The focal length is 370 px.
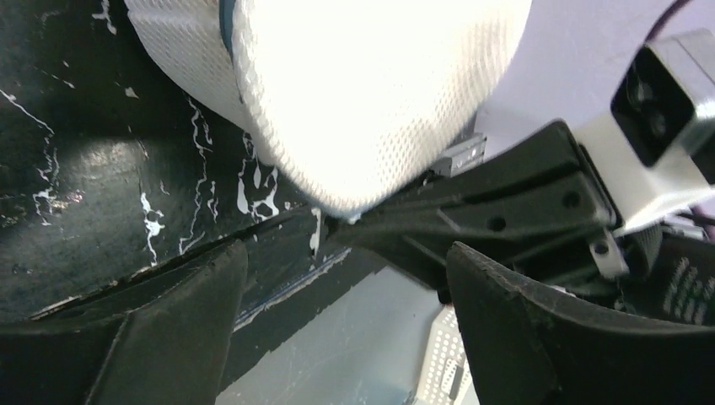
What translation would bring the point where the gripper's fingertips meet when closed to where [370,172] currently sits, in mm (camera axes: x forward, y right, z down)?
(30, 12, -34)

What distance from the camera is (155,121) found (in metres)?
0.19

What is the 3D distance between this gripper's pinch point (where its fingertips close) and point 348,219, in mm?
33

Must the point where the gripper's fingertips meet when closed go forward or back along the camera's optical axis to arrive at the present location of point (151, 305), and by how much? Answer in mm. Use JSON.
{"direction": "back", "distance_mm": 67}

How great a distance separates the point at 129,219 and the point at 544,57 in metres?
0.67

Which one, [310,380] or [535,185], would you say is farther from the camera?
[310,380]

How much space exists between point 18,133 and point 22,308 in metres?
0.08

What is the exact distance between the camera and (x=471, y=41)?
184 mm

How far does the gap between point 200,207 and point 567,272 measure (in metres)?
0.21

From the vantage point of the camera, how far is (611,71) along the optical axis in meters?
0.57

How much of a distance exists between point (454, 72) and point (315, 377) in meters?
0.35

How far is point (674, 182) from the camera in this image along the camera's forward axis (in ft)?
0.50

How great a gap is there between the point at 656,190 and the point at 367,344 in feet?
1.37

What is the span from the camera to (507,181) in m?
0.18

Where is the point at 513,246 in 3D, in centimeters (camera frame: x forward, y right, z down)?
(17.7, 7.9, 2.0)

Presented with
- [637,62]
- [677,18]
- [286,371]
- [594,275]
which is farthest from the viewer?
[677,18]

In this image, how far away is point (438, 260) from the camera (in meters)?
0.20

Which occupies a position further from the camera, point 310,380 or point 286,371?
point 310,380

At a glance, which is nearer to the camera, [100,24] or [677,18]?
[100,24]

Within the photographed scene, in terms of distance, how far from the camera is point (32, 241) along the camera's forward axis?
0.16 metres

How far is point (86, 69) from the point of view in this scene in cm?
16.2

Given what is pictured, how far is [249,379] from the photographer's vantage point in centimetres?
31.0

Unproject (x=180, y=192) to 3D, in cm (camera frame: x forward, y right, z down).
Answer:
(21.5, -10.1, -0.8)

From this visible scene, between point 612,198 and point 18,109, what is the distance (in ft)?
0.85

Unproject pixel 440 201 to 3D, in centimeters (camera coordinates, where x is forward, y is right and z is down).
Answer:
(18.2, 4.5, -0.2)

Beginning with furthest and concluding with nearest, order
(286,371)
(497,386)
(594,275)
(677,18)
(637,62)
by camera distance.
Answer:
(677,18), (286,371), (594,275), (637,62), (497,386)

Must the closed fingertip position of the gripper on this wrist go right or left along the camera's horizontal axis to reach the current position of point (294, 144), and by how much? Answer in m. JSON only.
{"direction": "left", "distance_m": 0.020}
